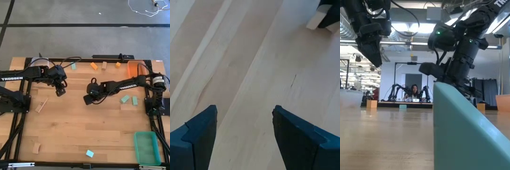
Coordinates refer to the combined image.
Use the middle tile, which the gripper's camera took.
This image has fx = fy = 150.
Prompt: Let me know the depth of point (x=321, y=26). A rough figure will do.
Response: ~27 cm

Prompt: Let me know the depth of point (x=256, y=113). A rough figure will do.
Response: ~25 cm

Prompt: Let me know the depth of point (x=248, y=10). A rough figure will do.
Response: ~27 cm

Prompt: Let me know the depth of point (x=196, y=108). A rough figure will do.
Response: ~24 cm

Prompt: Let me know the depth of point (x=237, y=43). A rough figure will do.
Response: ~26 cm

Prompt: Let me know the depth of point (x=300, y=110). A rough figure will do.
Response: ~26 cm

